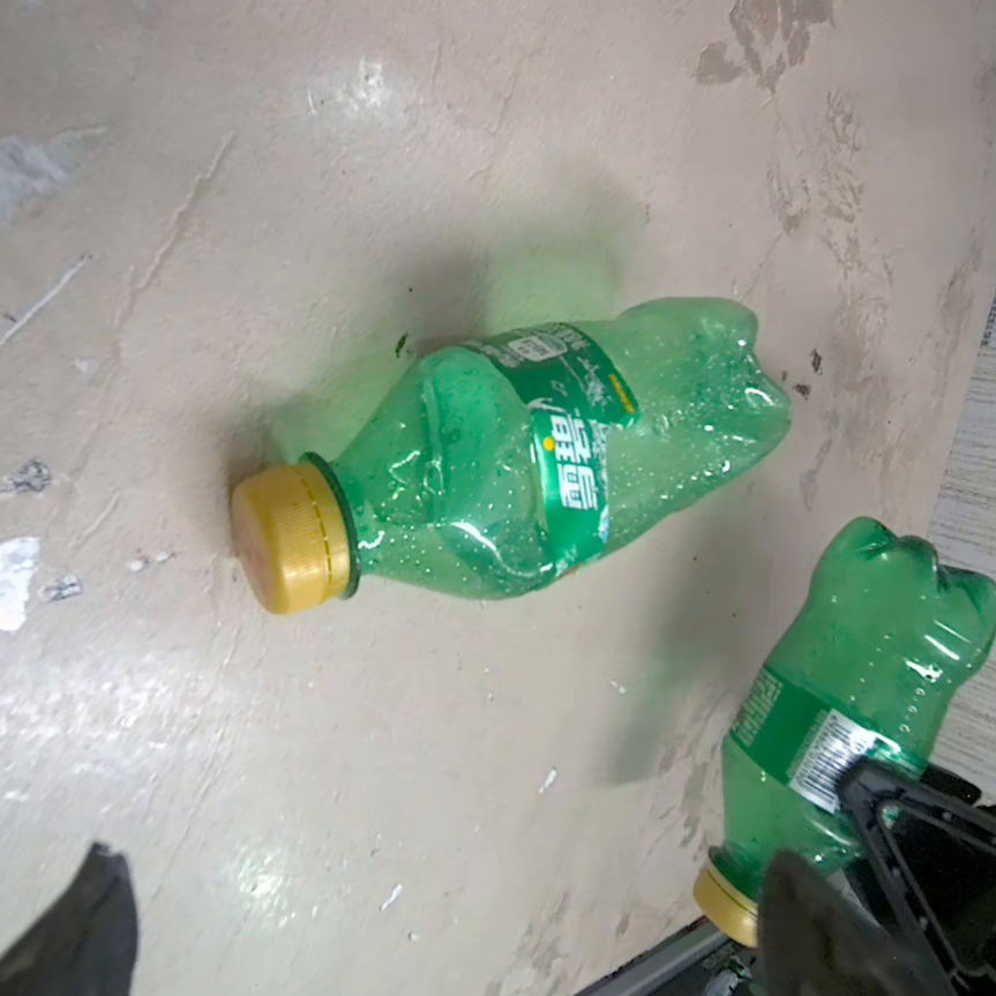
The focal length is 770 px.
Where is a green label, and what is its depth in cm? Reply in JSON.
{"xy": [562, 373], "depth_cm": 18.4}
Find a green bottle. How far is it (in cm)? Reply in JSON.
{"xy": [539, 441], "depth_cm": 17.6}
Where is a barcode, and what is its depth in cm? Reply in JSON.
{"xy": [839, 739], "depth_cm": 28.0}
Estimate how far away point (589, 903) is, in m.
0.353
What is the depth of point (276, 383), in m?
0.182
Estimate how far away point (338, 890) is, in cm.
23.3
